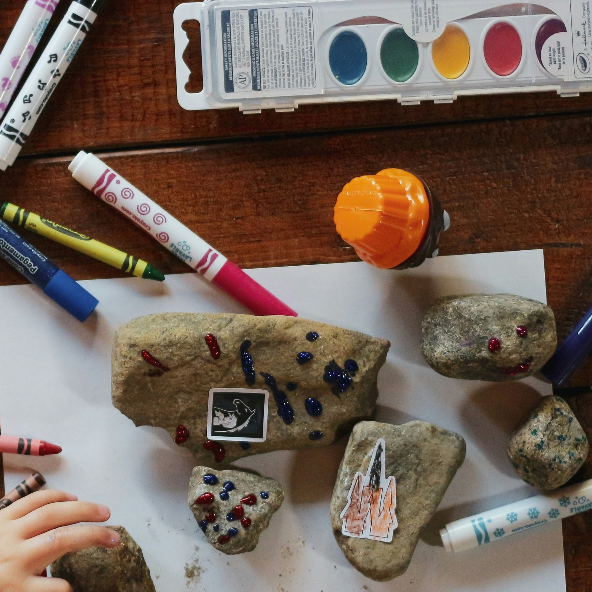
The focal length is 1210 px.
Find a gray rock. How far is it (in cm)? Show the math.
Position in the image: (228, 372)
Edge pixels: (113, 369), (375, 383)
Apparent span = √((375 - 113)² + (383 - 369)²) = 262 px
Physical span ≈ 12.9 cm
Distance = focal length × physical span / apparent span = 1210 × 12.9 / 262 = 59.6 cm
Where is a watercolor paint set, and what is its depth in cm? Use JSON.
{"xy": [417, 41], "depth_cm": 60.5}
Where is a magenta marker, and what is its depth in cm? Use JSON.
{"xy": [29, 30], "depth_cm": 61.2}
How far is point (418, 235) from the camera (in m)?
0.579
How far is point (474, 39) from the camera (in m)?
0.604
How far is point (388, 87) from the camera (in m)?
0.607
